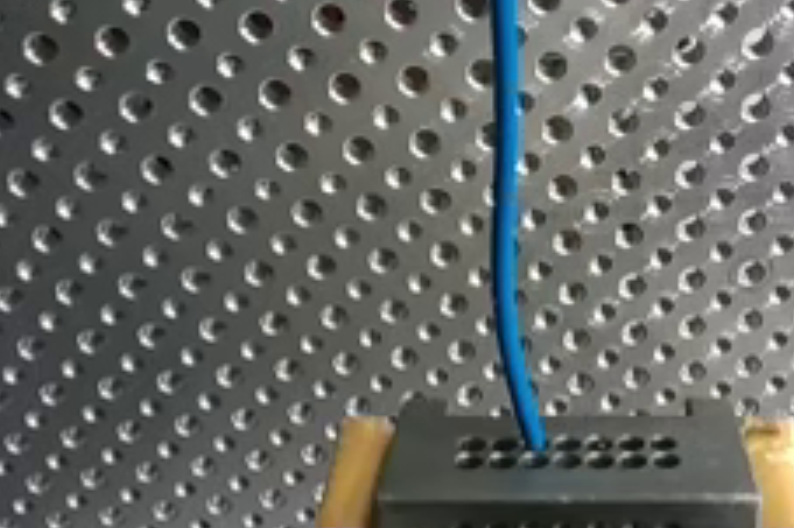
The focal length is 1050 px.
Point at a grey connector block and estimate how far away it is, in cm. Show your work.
Pixel: (564, 498)
Endpoints: (376, 487), (753, 487)
Size in the image = 753 − 376 = 377 px
Physical size ≈ 4.1 cm
Distance from the camera = focal length × physical size ÷ size in the image = 1050 × 4.1 ÷ 377 = 11.4 cm
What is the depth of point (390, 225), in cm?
33.1
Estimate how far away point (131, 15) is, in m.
0.289
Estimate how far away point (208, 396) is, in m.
0.370
